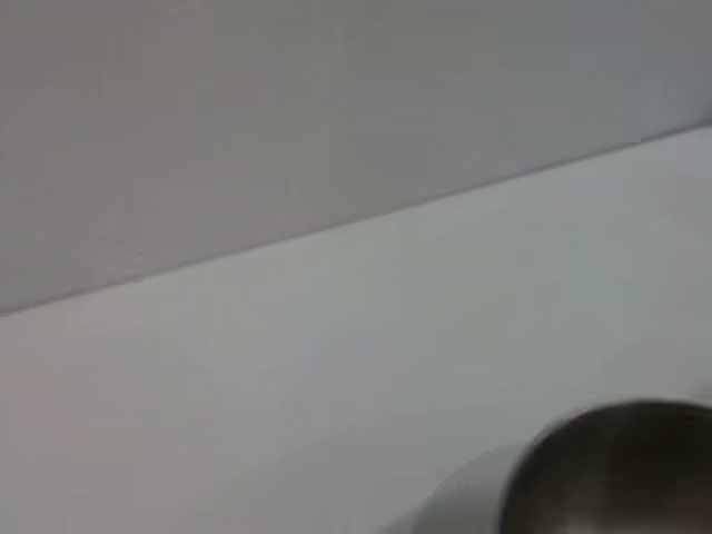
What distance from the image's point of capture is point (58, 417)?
38.7 centimetres

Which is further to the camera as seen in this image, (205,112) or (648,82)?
(648,82)

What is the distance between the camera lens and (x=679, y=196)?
26.36 inches

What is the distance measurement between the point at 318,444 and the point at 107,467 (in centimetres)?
11.5

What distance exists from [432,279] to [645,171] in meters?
0.317

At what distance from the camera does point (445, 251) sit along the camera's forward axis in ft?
1.813

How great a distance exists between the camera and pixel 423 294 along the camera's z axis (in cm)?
50.7

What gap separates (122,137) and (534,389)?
30.4 centimetres

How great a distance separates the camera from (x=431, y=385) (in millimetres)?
438

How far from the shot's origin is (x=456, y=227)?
0.582 meters

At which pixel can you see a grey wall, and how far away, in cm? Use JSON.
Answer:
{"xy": [279, 112], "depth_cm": 45.3}

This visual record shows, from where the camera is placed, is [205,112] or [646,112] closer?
[205,112]

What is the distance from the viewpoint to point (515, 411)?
43.1 cm

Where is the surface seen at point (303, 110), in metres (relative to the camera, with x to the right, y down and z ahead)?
(-0.031, -0.108, 0.461)

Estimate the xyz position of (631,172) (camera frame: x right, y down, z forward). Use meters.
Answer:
(0.288, -0.099, 0.697)

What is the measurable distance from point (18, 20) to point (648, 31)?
0.521m

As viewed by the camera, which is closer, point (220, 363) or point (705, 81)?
point (220, 363)

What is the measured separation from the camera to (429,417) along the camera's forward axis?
41.8 cm
